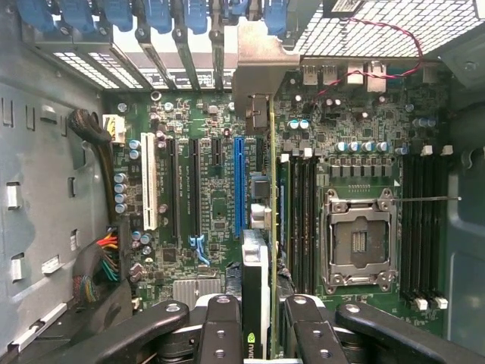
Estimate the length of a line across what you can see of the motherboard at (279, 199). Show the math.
Real span ≈ 31.2 cm
Endpoints: (115, 196), (442, 203)
Span in pixels = √((442 − 115)² + (203 − 196)²) = 327 px
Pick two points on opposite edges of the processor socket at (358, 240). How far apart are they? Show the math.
Real span ≈ 8.3 cm
Endpoints: (358, 200), (359, 285)
Span in pixels = √((359 − 358)² + (285 − 200)²) = 85 px
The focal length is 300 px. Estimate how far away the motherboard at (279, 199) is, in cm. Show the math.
Depth = focal length × real span / span in pixels = 300 × 31.2 / 327 = 28.6 cm
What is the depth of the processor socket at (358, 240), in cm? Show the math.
Depth = focal length × real span / span in pixels = 300 × 8.3 / 85 = 29.3 cm
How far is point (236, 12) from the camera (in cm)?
15.8
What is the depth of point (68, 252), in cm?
20.8
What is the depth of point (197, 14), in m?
0.152
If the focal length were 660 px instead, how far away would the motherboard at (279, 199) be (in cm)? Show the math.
Depth = focal length × real span / span in pixels = 660 × 31.2 / 327 = 63.0 cm
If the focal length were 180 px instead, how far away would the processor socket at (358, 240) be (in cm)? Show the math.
Depth = focal length × real span / span in pixels = 180 × 8.3 / 85 = 17.6 cm
